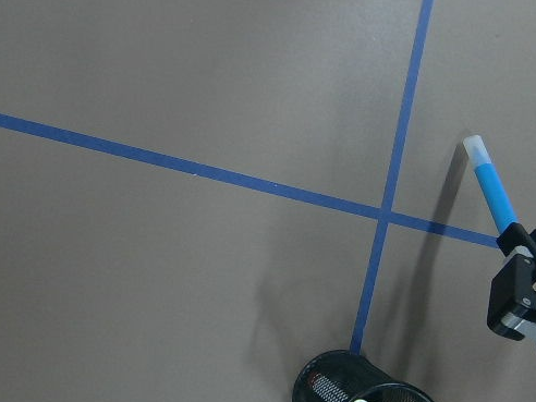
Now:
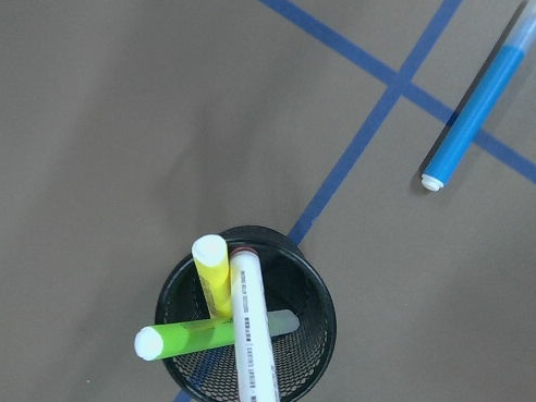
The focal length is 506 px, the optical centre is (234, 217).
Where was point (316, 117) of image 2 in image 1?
[339, 258]
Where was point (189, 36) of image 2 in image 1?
[229, 235]
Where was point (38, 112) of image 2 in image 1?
[133, 335]
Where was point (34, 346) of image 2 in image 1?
out of view
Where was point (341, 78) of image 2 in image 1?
[346, 226]
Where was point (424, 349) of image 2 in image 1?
[465, 385]
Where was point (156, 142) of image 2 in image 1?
[232, 321]
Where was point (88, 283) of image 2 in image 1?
out of view
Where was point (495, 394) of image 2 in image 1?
[518, 394]
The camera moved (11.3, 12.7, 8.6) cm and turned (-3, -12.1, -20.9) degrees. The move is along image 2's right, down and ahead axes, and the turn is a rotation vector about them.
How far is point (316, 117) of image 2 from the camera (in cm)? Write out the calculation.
Match in image 1: (339, 258)
Lens distortion: small
Without the rotation = (339, 258) rotated by (3, 12.1, 20.9) degrees = (435, 291)
Parallax in y = 291 − 117 = 174 px
Pixels from centre = 291 − 217 = 74 px
Depth = (focal length × move down − pixels from centre × move ahead) ÷ parallax = (506 × 12.7 − 74 × 8.6) ÷ 174 = (6426.2 − 636.4) ÷ 174 = 5789.8 ÷ 174 = 33.3 cm
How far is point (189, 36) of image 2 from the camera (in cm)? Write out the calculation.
Match in image 1: (229, 235)
Lens distortion: small
Without the rotation = (229, 235) rotated by (3, 12.1, 20.9) degrees = (333, 226)
Parallax in y = 226 − 36 = 190 px
Pixels from centre = 226 − 217 = 9 px
Depth = (focal length × move down − pixels from centre × move ahead) ÷ parallax = (506 × 12.7 − 9 × 8.6) ÷ 190 = (6426.2 − 77.4) ÷ 190 = 6348.8 ÷ 190 = 33.4 cm
